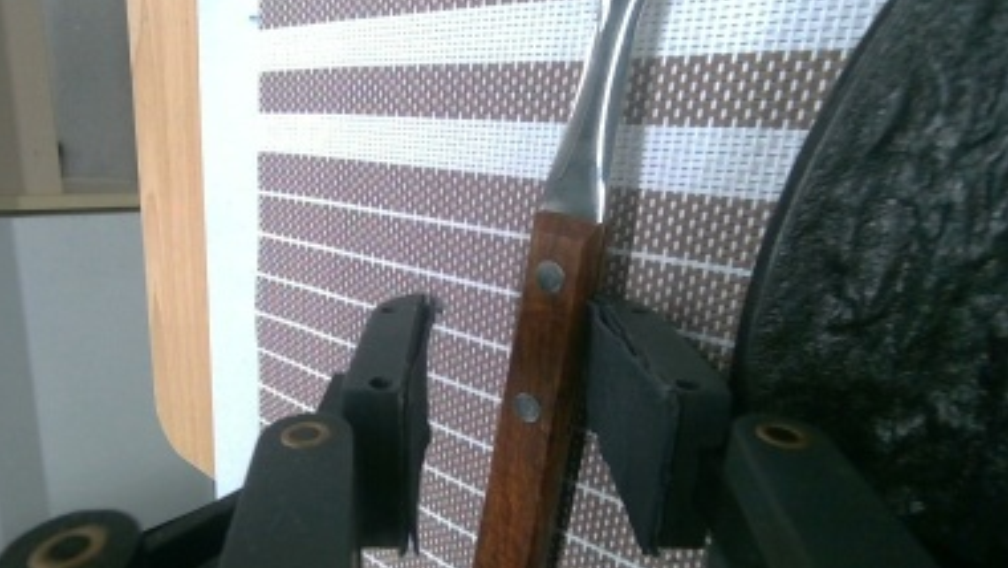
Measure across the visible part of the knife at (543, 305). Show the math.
Physical size ≈ 1.1 cm
Edge pixels: (522, 302), (584, 313)
Size in pixels = √((584 − 522)² + (313 − 302)²) = 63 px
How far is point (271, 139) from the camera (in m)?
0.171
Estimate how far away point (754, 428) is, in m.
0.065
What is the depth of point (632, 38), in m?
0.101
